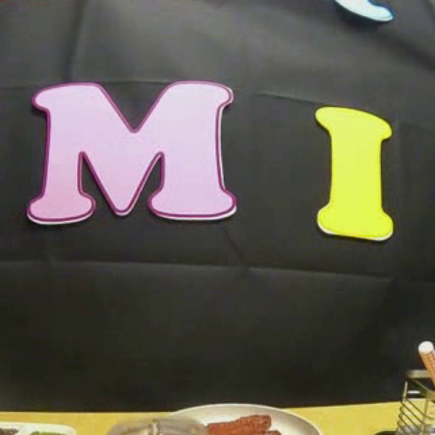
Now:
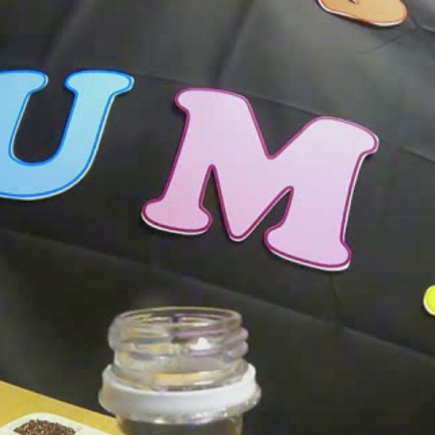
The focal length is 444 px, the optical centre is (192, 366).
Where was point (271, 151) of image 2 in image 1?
[134, 125]
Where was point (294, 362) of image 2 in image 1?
[213, 314]
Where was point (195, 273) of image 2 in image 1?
[92, 256]
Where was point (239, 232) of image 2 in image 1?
[123, 206]
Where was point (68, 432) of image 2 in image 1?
[11, 433]
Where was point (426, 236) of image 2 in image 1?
[301, 165]
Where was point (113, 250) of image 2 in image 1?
[9, 255]
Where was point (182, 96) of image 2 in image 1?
[39, 98]
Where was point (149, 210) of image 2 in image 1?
[34, 209]
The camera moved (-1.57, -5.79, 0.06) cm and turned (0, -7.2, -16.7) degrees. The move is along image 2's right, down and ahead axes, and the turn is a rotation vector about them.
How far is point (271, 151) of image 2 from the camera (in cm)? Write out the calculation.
In image 1: (134, 125)
Lens distortion: too large to triangulate
Depth ~ 62.0 cm
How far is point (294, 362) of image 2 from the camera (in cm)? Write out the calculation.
In image 1: (213, 314)
Lens distortion: too large to triangulate
Depth ~ 69.0 cm
